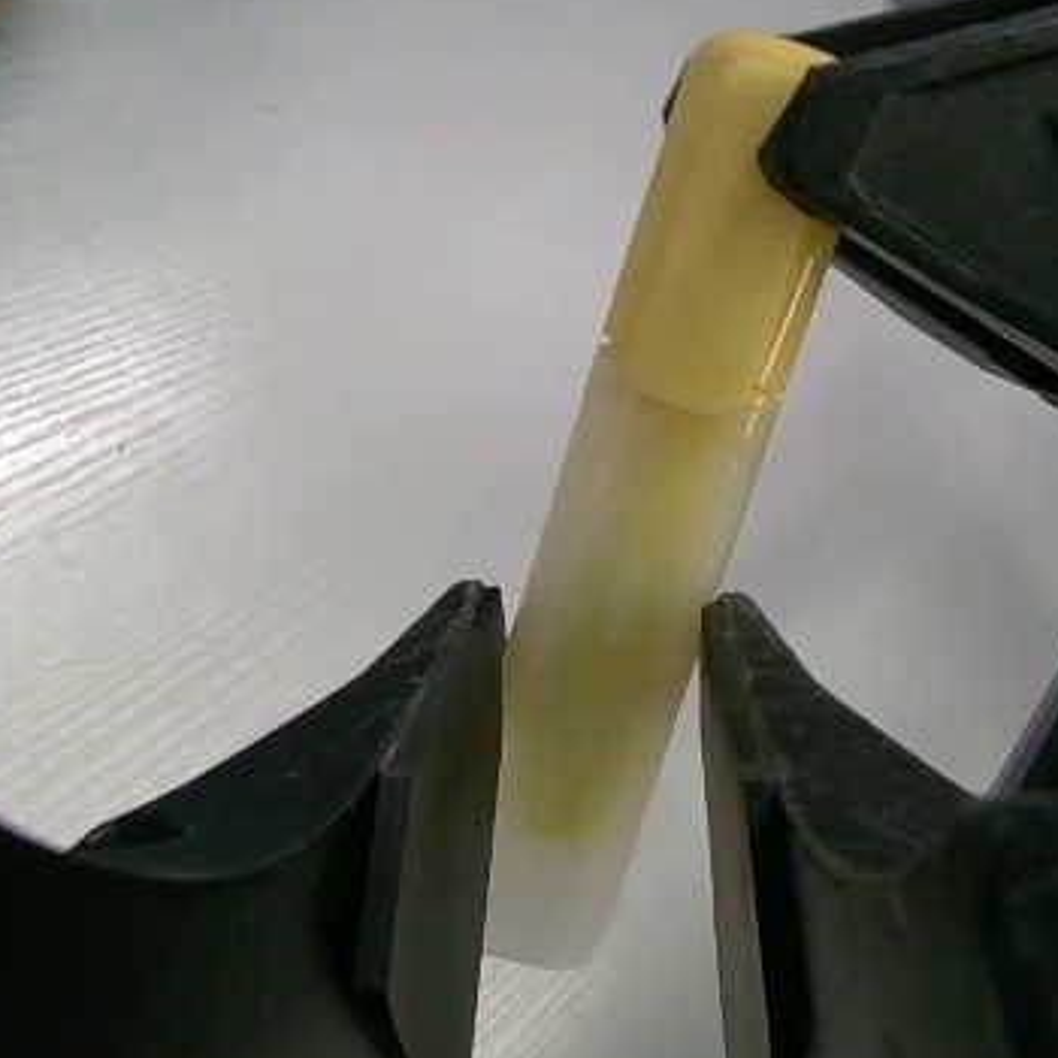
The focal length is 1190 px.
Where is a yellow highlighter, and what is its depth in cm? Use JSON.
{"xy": [723, 267], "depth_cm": 13.8}
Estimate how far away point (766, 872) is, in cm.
3.3
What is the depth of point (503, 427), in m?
0.386
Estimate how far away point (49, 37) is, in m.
0.336
